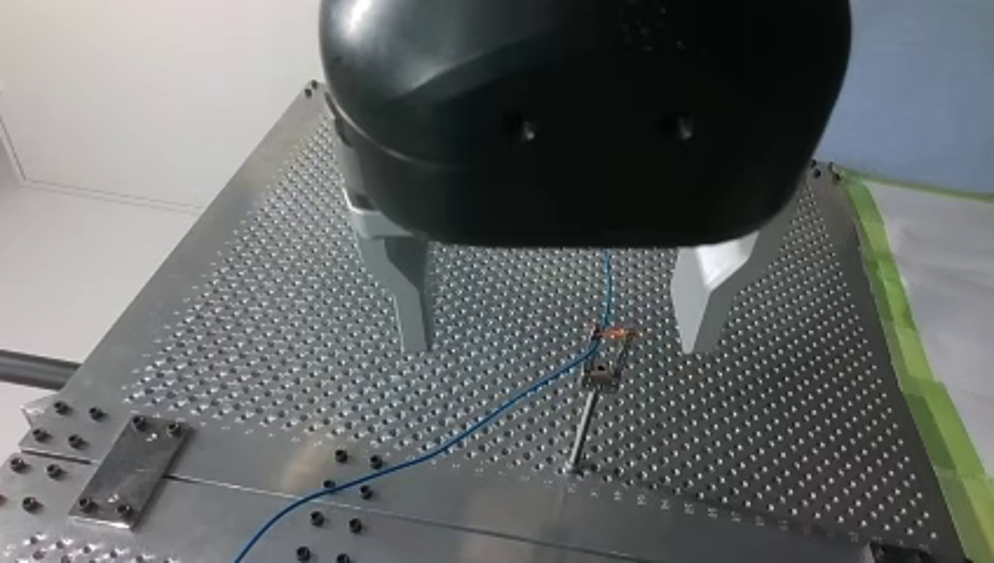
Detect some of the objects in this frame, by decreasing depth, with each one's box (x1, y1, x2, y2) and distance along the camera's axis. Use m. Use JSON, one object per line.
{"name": "green tape", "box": [842, 171, 994, 563], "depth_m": 0.646}
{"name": "thin metal rod", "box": [567, 389, 600, 474], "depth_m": 0.614}
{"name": "rectangular metal plate", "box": [70, 415, 190, 528], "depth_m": 0.554}

